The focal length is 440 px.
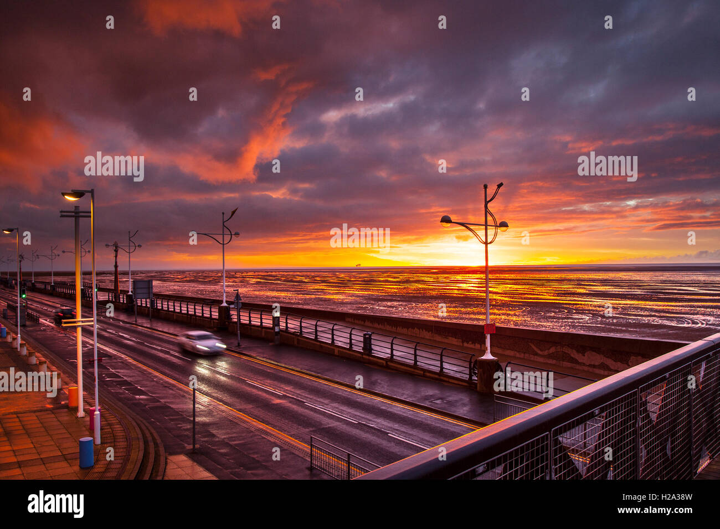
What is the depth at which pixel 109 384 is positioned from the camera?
792 inches

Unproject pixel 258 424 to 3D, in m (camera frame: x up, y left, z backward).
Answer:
(-5.48, 3.48, -14.99)

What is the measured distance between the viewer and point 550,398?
15219mm

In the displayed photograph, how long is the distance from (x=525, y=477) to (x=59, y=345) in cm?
3645

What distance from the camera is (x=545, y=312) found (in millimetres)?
54375

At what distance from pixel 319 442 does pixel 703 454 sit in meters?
10.3

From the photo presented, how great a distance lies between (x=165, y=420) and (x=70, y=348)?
19.5 metres

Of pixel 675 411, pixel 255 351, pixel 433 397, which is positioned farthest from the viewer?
pixel 255 351

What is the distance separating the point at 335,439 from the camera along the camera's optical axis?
13586mm

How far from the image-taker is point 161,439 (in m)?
13.6

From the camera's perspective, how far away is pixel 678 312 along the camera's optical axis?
5303cm

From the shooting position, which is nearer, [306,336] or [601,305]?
[306,336]

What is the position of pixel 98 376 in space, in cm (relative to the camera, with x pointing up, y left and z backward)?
(-554, 1289, -2159)

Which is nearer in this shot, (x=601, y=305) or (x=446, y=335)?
(x=446, y=335)

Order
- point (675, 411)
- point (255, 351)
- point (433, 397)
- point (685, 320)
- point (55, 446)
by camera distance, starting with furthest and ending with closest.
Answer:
point (685, 320) → point (255, 351) → point (433, 397) → point (55, 446) → point (675, 411)

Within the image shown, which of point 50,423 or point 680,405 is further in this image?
point 50,423

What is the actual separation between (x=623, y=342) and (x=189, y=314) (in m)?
34.8

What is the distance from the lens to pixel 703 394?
16.7 feet

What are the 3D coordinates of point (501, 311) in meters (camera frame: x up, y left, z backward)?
(-6.09, -18.20, -56.25)

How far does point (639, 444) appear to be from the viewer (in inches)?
149

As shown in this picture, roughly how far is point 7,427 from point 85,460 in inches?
205

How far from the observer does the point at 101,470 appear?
1102cm
